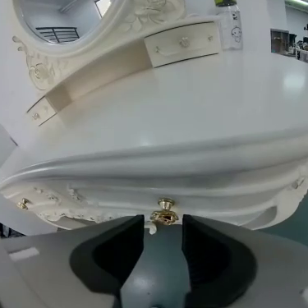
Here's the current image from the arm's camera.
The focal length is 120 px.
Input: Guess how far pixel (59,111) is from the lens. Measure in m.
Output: About 0.404 metres from the camera.
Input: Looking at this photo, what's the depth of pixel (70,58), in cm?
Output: 34.3 centimetres.
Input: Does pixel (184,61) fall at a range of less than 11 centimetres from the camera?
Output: No.
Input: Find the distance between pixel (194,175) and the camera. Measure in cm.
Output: I'd estimate 6.3 centimetres.
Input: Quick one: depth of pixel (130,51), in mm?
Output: Roughly 309 millimetres from the viewpoint.
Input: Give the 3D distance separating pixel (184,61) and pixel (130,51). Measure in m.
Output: Estimated: 0.174 metres.
